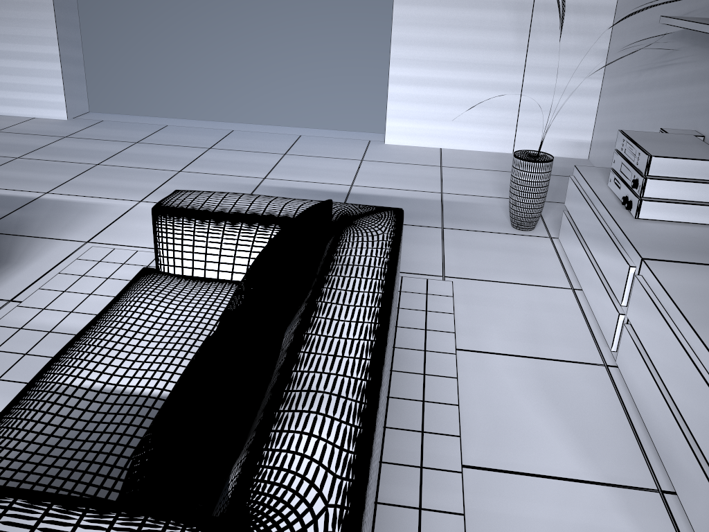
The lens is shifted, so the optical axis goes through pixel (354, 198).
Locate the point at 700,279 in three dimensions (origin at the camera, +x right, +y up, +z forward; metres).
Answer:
(1.14, -0.27, 2.02)

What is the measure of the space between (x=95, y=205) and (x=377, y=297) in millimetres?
2537

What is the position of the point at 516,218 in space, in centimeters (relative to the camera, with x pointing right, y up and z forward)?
(92, -12, 345)

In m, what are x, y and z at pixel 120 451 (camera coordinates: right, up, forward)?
(-0.54, -0.58, 1.40)

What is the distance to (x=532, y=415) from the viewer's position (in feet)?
6.63

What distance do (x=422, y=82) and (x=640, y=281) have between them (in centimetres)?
313

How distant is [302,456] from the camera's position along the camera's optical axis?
1.07m

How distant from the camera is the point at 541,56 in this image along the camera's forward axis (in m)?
4.76

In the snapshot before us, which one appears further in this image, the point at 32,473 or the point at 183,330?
the point at 183,330

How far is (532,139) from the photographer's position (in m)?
4.98

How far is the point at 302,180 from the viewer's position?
417 cm

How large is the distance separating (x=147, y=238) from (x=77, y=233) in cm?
38

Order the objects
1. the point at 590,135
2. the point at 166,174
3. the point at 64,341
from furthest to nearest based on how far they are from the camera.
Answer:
the point at 590,135 > the point at 166,174 > the point at 64,341

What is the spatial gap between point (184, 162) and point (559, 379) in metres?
3.11

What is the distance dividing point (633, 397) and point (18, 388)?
2.06 m

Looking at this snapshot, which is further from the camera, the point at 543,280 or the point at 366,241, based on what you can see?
the point at 543,280

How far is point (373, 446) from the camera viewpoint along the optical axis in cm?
116

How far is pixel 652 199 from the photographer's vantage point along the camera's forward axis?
2.46 meters

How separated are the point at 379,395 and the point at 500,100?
3992 mm

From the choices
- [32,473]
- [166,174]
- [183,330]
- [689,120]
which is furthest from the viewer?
[166,174]

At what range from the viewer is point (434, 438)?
6.23ft

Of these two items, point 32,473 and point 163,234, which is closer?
point 32,473

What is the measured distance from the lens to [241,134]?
5.25m
